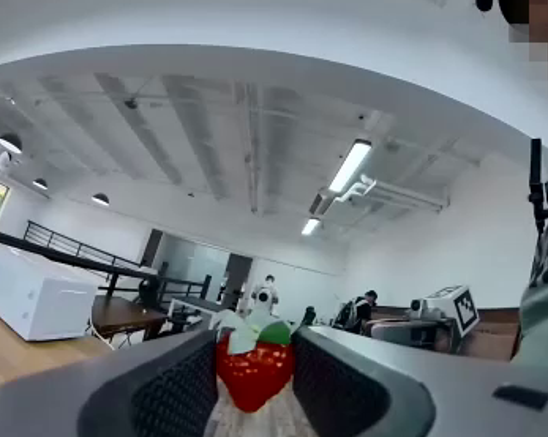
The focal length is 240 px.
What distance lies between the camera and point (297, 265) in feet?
18.728

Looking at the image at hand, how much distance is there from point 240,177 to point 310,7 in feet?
14.738

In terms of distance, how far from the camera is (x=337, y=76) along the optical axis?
99.3 centimetres

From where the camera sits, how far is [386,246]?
4388 millimetres

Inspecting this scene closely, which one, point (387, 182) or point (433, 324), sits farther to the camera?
point (387, 182)

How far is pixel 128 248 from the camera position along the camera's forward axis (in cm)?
560.2

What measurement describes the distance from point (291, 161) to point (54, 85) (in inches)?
188.26

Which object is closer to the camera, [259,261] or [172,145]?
[172,145]

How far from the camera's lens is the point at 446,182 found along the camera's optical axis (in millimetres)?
2957

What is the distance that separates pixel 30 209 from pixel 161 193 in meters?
4.477

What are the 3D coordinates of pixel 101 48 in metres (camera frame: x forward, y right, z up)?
(0.949, -0.947, 0.965)

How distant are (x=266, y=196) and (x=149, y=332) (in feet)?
13.116

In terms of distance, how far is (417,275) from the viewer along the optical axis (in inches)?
124.52

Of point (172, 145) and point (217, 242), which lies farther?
point (217, 242)

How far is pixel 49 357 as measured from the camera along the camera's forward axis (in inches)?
20.44

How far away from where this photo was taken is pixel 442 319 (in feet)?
1.051

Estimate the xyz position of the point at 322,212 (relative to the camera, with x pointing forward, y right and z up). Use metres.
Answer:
(4.124, 0.856, 0.108)
